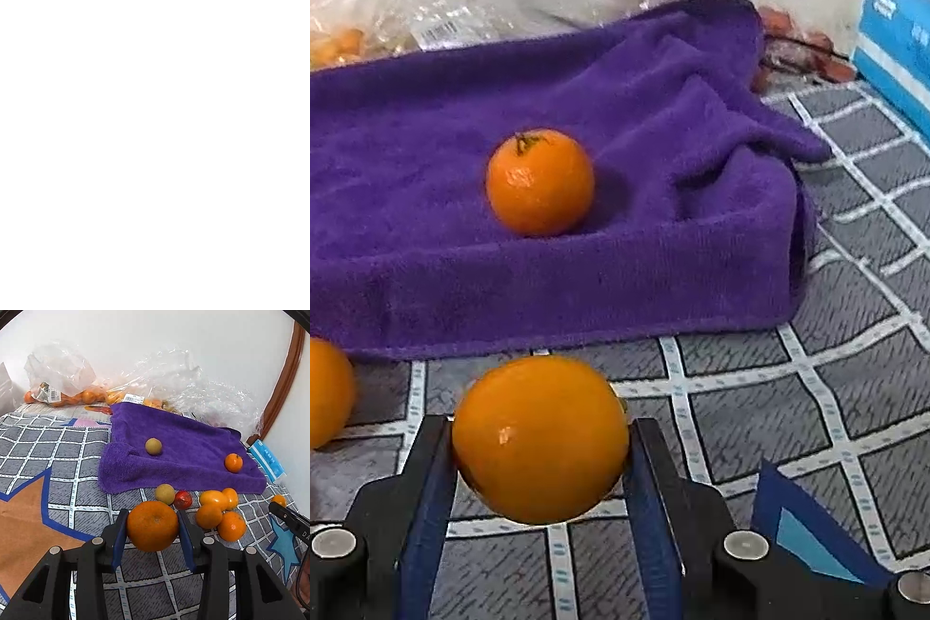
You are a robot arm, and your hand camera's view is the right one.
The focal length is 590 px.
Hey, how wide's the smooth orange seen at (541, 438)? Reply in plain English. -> From the image, the width of the smooth orange seen at (541, 438) is estimated at 33 millimeters.
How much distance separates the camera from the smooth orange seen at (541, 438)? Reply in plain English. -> The smooth orange seen at (541, 438) is at a depth of 103 millimeters.
